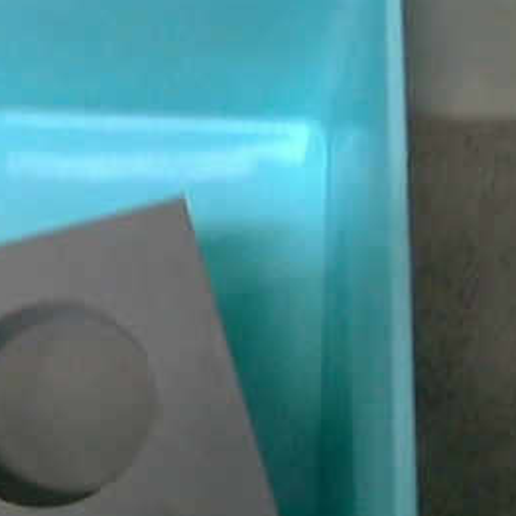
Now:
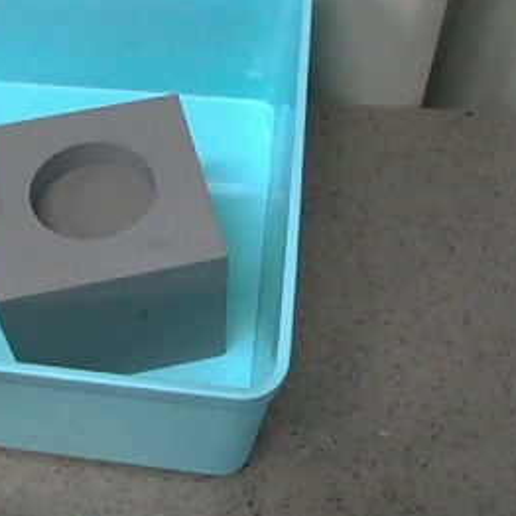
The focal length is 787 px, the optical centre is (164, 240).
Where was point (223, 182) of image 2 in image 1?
[252, 259]
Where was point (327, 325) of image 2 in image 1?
[425, 504]
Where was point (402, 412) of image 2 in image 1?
out of view
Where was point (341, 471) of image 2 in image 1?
out of view
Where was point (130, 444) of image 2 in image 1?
out of view
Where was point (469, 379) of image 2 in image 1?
out of view
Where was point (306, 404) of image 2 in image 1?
out of view
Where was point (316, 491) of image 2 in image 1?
out of view
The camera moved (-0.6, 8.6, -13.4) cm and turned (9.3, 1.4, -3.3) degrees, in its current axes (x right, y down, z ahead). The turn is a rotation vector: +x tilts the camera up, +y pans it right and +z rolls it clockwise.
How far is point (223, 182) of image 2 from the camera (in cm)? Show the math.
In image 1: (252, 259)
Lens distortion: small
Without the rotation = (252, 259) rotated by (-9.3, -1.4, 3.3) degrees = (229, 393)
Disparity in y = 393 − 182 = 211 px
Pixels from centre = 393 − 240 = 153 px
Depth = (focal length × move down − pixels from centre × move ahead) ÷ disparity = (787 × 8.6 − 153 × (-13.4)) ÷ 211 = (6768.2 − (-2050.2)) ÷ 211 = 8818.4 ÷ 211 = 41.8 cm
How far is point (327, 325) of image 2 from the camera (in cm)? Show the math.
In image 1: (425, 504)
Lens distortion: small
Without the rotation = (425, 504) rotated by (-9.3, -1.4, 3.3) degrees = (402, 668)
Disparity in y = 668 − 325 = 343 px
Pixels from centre = 668 − 240 = 428 px
Depth = (focal length × move down − pixels from centre × move ahead) ÷ disparity = (787 × 8.6 − 428 × (-13.4)) ÷ 343 = (6768.2 − (-5735.2)) ÷ 343 = 12503.4 ÷ 343 = 36.5 cm
